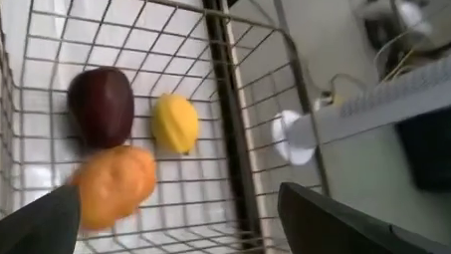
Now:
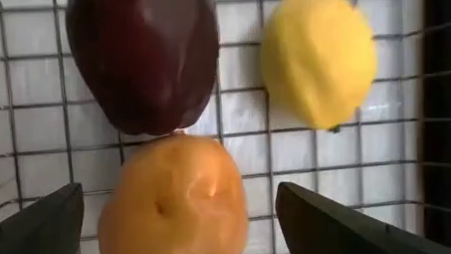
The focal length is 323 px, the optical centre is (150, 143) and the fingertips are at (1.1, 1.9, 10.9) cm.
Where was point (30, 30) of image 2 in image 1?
[35, 99]
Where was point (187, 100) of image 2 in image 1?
[121, 133]
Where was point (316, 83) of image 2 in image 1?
[176, 131]
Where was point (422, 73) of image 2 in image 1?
[223, 136]
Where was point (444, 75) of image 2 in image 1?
[232, 135]
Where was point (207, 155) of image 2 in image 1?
[136, 151]
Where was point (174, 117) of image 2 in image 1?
[115, 140]
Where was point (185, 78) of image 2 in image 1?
[121, 123]
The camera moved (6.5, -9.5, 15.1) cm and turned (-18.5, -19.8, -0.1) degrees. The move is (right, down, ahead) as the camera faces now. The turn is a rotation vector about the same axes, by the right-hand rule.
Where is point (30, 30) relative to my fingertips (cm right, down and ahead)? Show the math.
In image 1: (35, 99)
Lens distortion: small
Without the rotation = (35, 99) rotated by (18.5, 19.8, 0.1) degrees = (147, -11)
Disparity in x = 147 - 30 = 117 px
Pixels from centre = 147 - 150 = -3 px
Depth = (focal length × move right - pixels from centre × move ahead) / disparity = (323 × 6.5 - (-3) × 15.1) / 117 = (2099.5 - (-45.3)) / 117 = 2144.8 / 117 = 18.3 cm
Right of the camera = (x - centre x) × depth / focal length = (30 - 150) × 18.3 / 323 = -6.8 cm
Down from the camera = (y - centre y) × depth / focal length = (30 - 143) × 18.3 / 323 = -6.4 cm
From the fingertips = (right, down, depth) - fingertips = (-6.8, -6.4, 18.3) - (1.1, 1.9, 10.9) = (-7.9, -8.3, 7.4) cm
Between the fingers? no
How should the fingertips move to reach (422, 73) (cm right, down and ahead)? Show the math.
In image 1: (223, 136)
Lens distortion: small
Without the rotation = (223, 136) rotated by (18.5, 19.8, 0.1) degrees = (368, 16)
Disparity in y = 16 - 73 = -57 px
Pixels from centre = 16 - 143 = -127 px
Depth = (focal length × move down - pixels from centre × move ahead) / disparity = (323 × (-9.5) - (-127) × 15.1) / (-57) = (-3068.5 - (-1917.7)) / (-57) = -1150.8 / (-57) = 20.2 cm
Right of the camera ≈ 17.3 cm
Down from the camera ≈ -4.4 cm
From the fingertips = (right, down, depth) - fingertips = (17.3, -4.4, 20.2) - (1.1, 1.9, 10.9) = (16.2, -6.3, 9.3) cm
Between the fingers? no
